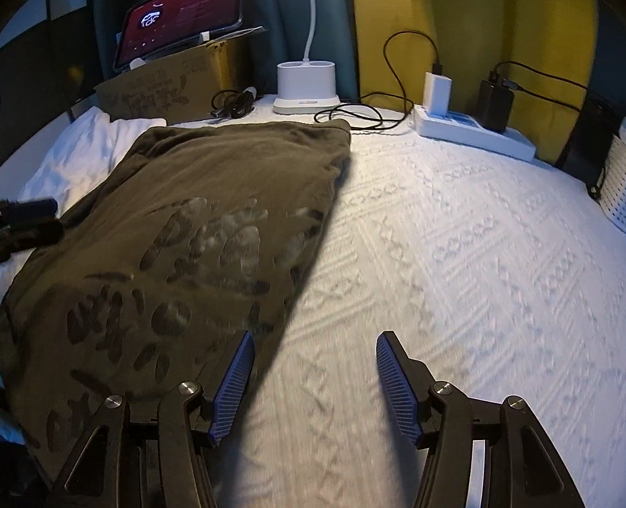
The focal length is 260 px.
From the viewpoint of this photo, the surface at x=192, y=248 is 153 mm away.
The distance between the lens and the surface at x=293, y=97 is 369 mm.
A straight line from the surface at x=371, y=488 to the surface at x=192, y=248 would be 163 mm long.
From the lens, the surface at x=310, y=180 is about 185 mm away.
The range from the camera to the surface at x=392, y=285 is 148 mm.
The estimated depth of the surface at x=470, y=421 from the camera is 54 mm.
